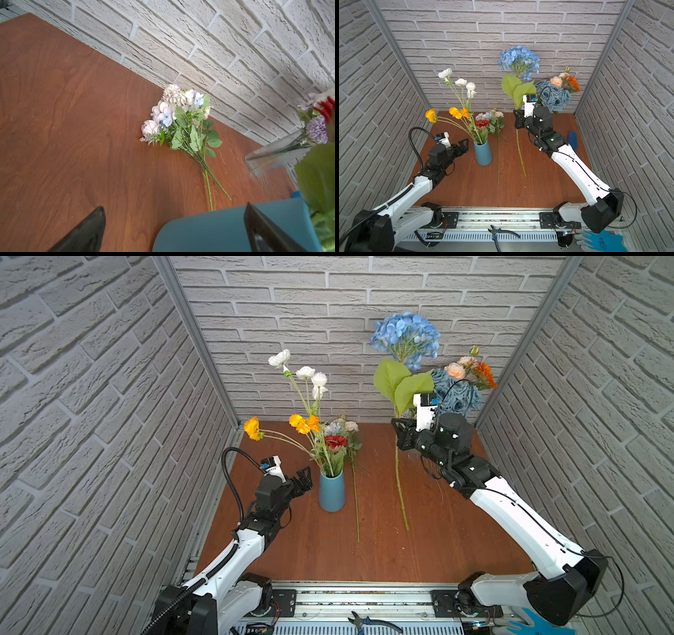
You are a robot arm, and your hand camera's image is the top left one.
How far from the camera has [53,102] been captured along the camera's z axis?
0.28 m

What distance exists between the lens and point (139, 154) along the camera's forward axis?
1.008ft

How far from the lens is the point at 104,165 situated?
0.26m

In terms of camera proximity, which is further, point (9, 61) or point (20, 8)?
point (20, 8)

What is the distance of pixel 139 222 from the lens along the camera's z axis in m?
0.23

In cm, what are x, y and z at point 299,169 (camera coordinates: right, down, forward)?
(10.3, 3.1, 10.2)

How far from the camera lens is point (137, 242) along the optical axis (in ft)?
0.72

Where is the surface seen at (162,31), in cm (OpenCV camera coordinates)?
(-1.4, -24.9, 40.7)

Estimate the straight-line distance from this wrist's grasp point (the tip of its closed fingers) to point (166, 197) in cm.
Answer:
20.6

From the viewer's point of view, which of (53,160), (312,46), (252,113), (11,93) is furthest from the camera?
(252,113)

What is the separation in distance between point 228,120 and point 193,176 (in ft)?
1.24

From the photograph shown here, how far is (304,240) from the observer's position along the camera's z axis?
87 mm

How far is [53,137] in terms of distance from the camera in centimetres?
24.5

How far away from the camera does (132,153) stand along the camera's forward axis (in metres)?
0.30

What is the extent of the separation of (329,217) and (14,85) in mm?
432

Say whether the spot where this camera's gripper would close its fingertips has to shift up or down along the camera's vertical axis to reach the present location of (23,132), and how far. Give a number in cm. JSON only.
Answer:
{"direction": "up", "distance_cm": 4.4}

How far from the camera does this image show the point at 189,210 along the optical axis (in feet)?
0.95

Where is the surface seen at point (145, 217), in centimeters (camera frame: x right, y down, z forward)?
(-3.7, 14.9, 24.3)

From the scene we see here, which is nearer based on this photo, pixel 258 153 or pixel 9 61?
pixel 9 61

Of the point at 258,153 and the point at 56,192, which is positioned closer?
the point at 56,192

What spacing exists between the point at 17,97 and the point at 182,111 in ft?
0.97

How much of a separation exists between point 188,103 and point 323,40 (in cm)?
44.4

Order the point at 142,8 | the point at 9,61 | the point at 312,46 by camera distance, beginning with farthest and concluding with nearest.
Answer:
the point at 312,46
the point at 142,8
the point at 9,61

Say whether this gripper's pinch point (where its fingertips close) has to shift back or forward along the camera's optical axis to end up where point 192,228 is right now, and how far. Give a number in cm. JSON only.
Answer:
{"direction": "forward", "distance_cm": 7.7}

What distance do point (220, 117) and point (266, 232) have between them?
585 millimetres

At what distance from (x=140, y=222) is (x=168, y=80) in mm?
407

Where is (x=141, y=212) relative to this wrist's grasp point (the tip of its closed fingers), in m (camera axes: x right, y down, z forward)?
(-0.051, 0.088, 0.152)
